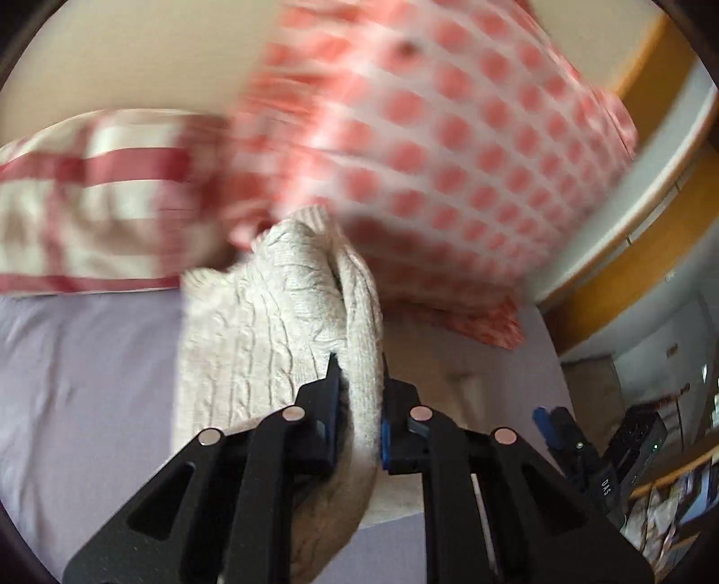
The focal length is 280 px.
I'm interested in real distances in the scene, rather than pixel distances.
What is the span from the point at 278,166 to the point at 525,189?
0.789ft

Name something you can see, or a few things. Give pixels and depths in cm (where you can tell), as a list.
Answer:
- striped pillow (90, 189)
- cream cable-knit sweater (279, 324)
- polka-dot pillow (449, 148): 18.9 cm
- lilac bedsheet (81, 382)

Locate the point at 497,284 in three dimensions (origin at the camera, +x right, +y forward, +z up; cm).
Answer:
(19.8, 35.7, 1.4)

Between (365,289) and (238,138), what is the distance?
0.598 feet

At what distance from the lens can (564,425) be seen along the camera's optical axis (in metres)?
0.156

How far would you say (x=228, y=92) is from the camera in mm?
209

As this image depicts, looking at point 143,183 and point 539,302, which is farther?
point 539,302

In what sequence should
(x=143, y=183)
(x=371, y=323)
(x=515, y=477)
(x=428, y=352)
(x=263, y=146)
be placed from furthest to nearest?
(x=428, y=352), (x=263, y=146), (x=143, y=183), (x=371, y=323), (x=515, y=477)

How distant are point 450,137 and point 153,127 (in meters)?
0.257

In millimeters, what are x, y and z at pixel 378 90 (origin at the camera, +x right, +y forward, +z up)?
(15, 157, 146)

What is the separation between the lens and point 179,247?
0.636 feet

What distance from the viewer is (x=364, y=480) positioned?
0.233ft

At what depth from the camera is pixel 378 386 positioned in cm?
9.3

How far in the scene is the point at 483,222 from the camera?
255 mm

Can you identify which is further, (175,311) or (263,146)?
(175,311)

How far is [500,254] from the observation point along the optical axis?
0.305m

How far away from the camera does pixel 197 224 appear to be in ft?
0.634

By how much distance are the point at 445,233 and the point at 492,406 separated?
27.0 centimetres
